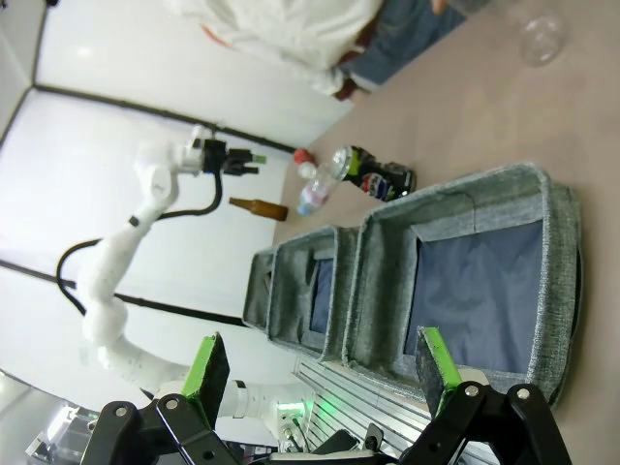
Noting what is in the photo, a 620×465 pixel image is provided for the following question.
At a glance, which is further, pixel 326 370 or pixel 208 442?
pixel 326 370

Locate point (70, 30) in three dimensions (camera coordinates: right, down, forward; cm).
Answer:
(-105.7, -90.6, 105.9)

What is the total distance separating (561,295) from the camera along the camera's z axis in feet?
0.747

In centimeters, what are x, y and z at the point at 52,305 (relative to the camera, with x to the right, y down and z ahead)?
(-118.6, 29.8, 126.6)

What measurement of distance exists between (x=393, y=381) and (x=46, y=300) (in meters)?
1.581

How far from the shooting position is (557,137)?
30.4cm

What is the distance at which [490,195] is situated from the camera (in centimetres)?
34.8

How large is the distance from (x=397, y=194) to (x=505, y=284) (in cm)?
25.1

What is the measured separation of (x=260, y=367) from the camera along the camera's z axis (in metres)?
1.566

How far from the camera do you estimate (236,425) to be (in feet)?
4.622

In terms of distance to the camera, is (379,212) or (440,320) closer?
(440,320)

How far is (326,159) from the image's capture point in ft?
3.059

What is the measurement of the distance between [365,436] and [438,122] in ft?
2.152

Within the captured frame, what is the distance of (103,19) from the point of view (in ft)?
3.485

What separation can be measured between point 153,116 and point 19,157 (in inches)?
29.76

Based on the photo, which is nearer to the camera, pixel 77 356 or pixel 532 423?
pixel 532 423

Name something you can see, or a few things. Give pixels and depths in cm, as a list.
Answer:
- dark can (373, 174): 52.5 cm

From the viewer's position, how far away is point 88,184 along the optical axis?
4.607ft
